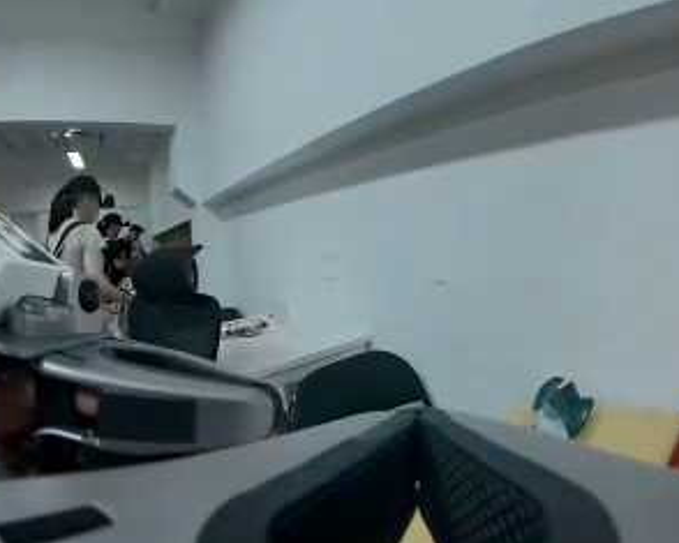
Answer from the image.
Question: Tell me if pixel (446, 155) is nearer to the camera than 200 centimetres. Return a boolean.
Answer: true

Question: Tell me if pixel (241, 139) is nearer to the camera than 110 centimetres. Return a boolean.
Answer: false

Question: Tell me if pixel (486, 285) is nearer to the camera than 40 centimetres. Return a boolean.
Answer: false

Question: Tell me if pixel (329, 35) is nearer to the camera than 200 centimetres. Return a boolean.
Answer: true

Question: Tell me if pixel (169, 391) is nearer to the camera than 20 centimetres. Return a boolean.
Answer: true

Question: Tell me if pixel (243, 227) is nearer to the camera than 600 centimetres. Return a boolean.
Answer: true

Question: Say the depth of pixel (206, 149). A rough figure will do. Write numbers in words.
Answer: two hundred forty-eight centimetres

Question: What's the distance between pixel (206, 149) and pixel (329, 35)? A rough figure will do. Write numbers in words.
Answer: one hundred seventy-one centimetres

